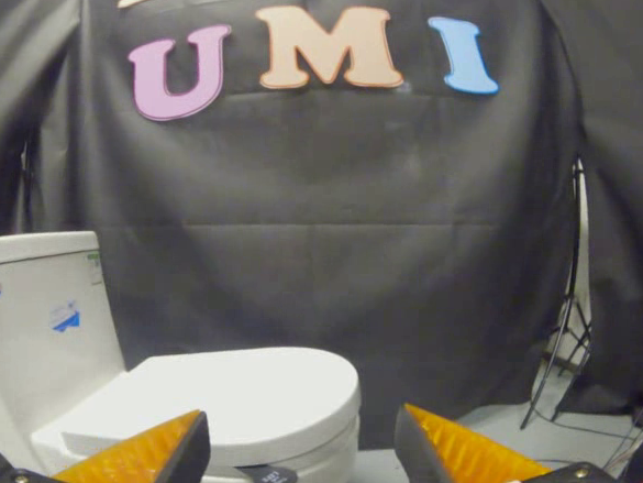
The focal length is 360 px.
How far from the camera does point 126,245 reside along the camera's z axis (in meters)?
0.871

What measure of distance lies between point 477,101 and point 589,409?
1.218 meters

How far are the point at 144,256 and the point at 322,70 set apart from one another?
71.3cm

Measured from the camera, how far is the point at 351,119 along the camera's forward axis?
835 millimetres

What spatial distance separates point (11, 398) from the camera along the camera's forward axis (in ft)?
1.046

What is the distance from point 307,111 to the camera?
0.835 metres

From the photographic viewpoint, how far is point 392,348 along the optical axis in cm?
86.0

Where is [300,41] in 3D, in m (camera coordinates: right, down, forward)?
(-0.046, -0.599, 0.800)

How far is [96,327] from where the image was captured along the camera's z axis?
56.5 centimetres

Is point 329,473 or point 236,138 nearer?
point 329,473

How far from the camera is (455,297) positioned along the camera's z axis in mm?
846

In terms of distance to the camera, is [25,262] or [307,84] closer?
[25,262]

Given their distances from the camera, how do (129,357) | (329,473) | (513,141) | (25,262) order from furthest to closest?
1. (129,357)
2. (513,141)
3. (25,262)
4. (329,473)

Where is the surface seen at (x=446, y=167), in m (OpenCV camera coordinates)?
(0.303, -0.210, 0.826)

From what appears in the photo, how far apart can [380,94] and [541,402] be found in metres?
1.283

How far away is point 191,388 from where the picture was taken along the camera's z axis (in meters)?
0.426

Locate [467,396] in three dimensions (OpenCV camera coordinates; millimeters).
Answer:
(447, 518, 922)

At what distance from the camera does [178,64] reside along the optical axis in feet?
2.744

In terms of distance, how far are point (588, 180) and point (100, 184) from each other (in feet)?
4.680

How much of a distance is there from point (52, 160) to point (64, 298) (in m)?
0.554

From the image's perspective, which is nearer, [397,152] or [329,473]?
[329,473]

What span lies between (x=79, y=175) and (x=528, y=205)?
1219mm

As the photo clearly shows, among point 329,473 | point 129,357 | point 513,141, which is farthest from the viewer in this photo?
point 129,357
